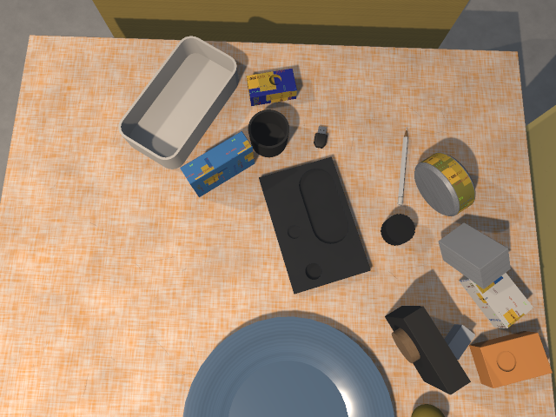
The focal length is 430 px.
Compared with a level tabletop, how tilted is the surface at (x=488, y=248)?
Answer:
44°
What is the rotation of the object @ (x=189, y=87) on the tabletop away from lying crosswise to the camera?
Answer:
58°
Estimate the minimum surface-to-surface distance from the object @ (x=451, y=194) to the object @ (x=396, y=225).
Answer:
4.2 cm
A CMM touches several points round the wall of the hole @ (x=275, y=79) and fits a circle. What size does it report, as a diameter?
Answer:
1.8 cm
